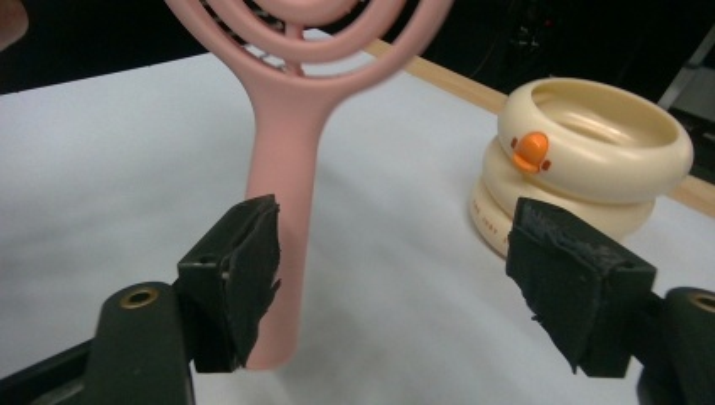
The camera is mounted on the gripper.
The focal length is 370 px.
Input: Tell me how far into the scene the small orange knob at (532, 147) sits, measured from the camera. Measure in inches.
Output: 7.6 inches
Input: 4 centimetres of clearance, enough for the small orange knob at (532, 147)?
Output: Yes
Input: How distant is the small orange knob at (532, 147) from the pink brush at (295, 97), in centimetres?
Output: 13.8 centimetres
